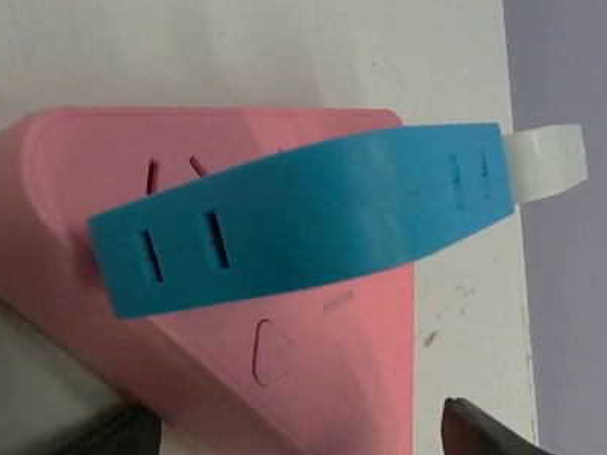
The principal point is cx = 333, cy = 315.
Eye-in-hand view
Query: in camera coordinates (x right, y down, z forward), what is the position of the pink socket? use metres.
Result: (-0.008, 0.016, 0.132)
Query: camera frame is x right, y down, z forward. where is the blue plug, in metres?
Result: (-0.004, -0.010, 0.065)
